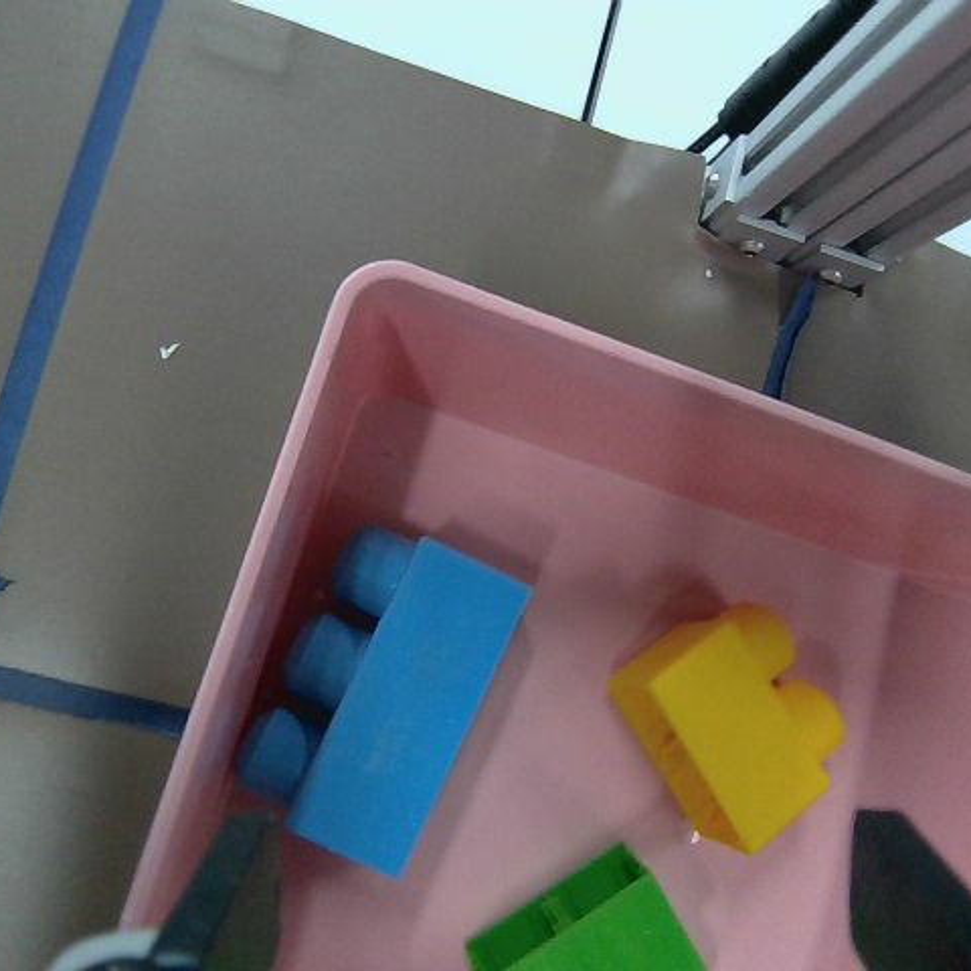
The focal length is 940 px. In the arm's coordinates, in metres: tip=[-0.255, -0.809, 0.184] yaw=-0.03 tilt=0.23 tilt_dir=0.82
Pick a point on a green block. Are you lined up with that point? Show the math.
Green block: at (607, 919)
Where the gripper would land: (474, 700)
Offset right in the image ≈ 0.046 m
Offset up in the image ≈ -0.076 m
Image right, in the arm's axes = (cos(yaw), sin(yaw)) = (cos(-0.03), sin(-0.03)) = (1.000, -0.030)
Image up, in the arm's axes = (-sin(yaw), cos(yaw)) = (0.030, 1.000)
Move = offset right × image right + offset up × image up = 0.046 × (1.000, -0.030) + (-0.076) × (0.030, 1.000) = (0.044, -0.077) m
Goal = tip + move = (-0.255, -0.809) + (0.044, -0.077) = (-0.211, -0.886) m
Length of the move = √(0.044² + (-0.077)²) = 0.089 m
Lined up (within 0.02 m)? 0.089 ≥ 0.02, so no
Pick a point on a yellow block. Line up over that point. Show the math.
Yellow block: at (739, 743)
Where the gripper would land: (474, 700)
Offset right in the image ≈ 0.088 m
Offset up in the image ≈ -0.016 m
Image right, in the arm's axes = (cos(yaw), sin(yaw)) = (cos(-0.03), sin(-0.03)) = (1.000, -0.030)
Image up, in the arm's axes = (-sin(yaw), cos(yaw)) = (0.030, 1.000)
Move = offset right × image right + offset up × image up = 0.088 × (1.000, -0.030) + (-0.016) × (0.030, 1.000) = (0.088, -0.019) m
Goal = tip + move = (-0.255, -0.809) + (0.088, -0.019) = (-0.167, -0.828) m
Length of the move = √(0.088² + (-0.019)²) = 0.090 m
Lined up already (within 0.02 m)? 0.090 ≥ 0.02, so no
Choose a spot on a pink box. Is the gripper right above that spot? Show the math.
Pink box: at (963, 615)
Where the gripper would land: (474, 700)
Offset right in the image ≈ 0.197 m
Offset up in the image ≈ 0.020 m
Image right, in the arm's axes = (cos(yaw), sin(yaw)) = (cos(-0.03), sin(-0.03)) = (1.000, -0.030)
Image up, in the arm's axes = (-sin(yaw), cos(yaw)) = (0.030, 1.000)
Move = offset right × image right + offset up × image up = 0.197 × (1.000, -0.030) + 0.020 × (0.030, 1.000) = (0.198, 0.014) m
Goal = tip + move = (-0.255, -0.809) + (0.198, 0.014) = (-0.057, -0.795) m
Length of the move = √(0.198² + 0.014²) = 0.198 m
Lined up (within 0.02 m)? 0.198 ≥ 0.02, so no
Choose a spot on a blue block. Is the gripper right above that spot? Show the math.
Blue block: at (419, 678)
Where the gripper would land: (474, 700)
Offset right in the image ≈ -0.017 m
Offset up in the image ≈ 0.007 m
Image right, in the arm's axes = (cos(yaw), sin(yaw)) = (cos(-0.03), sin(-0.03)) = (1.000, -0.030)
Image up, in the arm's axes = (-sin(yaw), cos(yaw)) = (0.030, 1.000)
Move = offset right × image right + offset up × image up = -0.017 × (1.000, -0.030) + 0.007 × (0.030, 1.000) = (-0.017, 0.008) m
Goal = tip + move = (-0.255, -0.809) + (-0.017, 0.008) = (-0.272, -0.801) m
Length of the move = √((-0.017)² + 0.008²) = 0.019 m
Lined up (within 0.02 m)? 0.019 < 0.02, so yes
